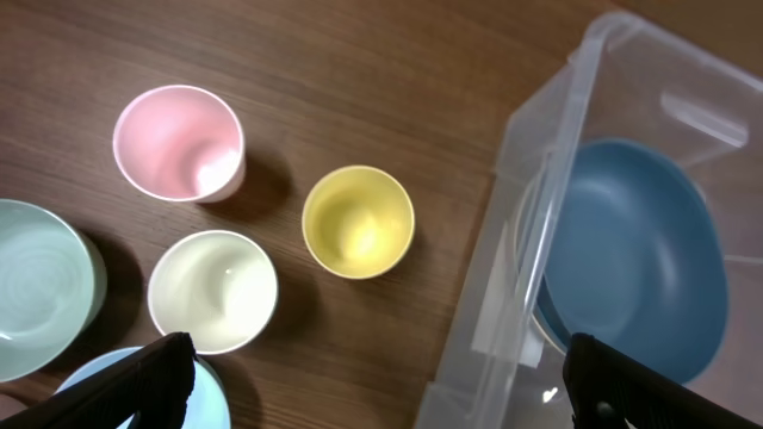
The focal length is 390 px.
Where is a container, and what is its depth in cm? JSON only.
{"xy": [645, 89], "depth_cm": 30.1}
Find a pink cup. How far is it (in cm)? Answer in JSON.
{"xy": [179, 132], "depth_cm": 30.0}
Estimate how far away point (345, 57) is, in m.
0.361
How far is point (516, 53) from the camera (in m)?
0.396
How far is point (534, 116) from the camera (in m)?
0.326
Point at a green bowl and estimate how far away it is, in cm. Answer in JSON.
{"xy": [51, 261], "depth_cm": 29.7}
